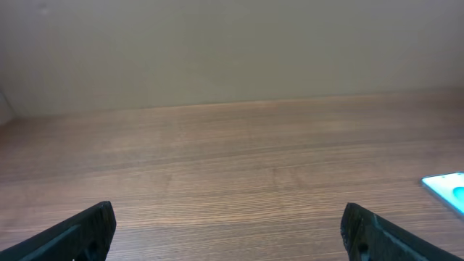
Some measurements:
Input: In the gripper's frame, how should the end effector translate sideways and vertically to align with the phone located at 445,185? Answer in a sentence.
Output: The in-plane displacement from the gripper axis to the phone located at 445,185 amounts to 29.0cm to the right and 13.3cm down.
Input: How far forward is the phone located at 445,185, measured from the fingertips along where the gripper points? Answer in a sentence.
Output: The gripper's remaining advance to be level with the phone located at 445,185 is 18.2cm.
